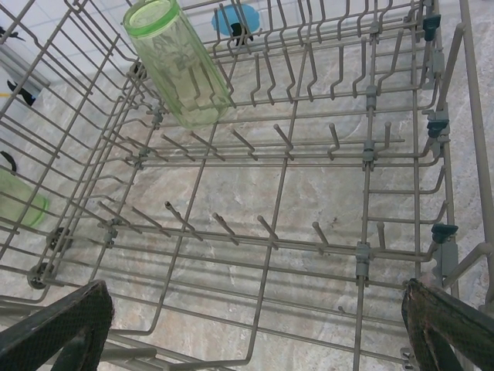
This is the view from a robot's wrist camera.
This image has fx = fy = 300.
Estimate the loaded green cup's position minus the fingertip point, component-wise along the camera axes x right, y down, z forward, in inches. (-3.0, -6.5, 9.1)
